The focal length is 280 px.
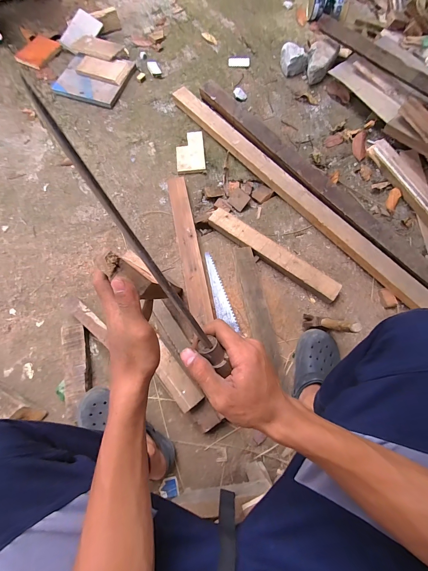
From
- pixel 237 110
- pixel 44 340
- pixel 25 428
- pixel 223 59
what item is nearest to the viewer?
pixel 25 428

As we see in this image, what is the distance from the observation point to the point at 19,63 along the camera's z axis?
43.23 inches

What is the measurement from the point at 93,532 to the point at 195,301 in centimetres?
58.8

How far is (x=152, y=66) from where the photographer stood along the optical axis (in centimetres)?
113.7

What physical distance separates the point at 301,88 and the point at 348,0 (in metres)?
0.522

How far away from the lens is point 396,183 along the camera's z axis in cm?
92.1

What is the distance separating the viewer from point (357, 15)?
117.2cm

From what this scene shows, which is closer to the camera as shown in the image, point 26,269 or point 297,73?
point 26,269

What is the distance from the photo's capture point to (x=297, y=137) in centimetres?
103.4

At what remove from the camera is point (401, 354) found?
33.9cm

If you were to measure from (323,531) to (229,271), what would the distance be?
635 millimetres

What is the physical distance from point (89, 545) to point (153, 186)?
93.5 centimetres

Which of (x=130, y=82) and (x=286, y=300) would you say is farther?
(x=130, y=82)

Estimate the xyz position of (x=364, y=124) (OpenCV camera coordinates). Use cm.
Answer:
(54.7, -58.7, 101.7)

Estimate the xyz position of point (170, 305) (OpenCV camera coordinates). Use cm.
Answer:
(-13.1, 6.0, 84.5)

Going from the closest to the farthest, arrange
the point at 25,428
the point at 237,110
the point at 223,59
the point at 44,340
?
the point at 25,428
the point at 44,340
the point at 237,110
the point at 223,59

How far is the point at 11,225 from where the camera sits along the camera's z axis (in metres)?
0.940

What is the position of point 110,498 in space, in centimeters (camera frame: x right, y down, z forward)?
(-9.9, 20.4, 26.7)

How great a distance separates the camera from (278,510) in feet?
1.301

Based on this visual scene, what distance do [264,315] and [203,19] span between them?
131.9cm

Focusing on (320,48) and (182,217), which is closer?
(182,217)

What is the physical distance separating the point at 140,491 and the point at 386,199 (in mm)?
1040

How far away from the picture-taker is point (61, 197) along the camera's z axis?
3.174 feet
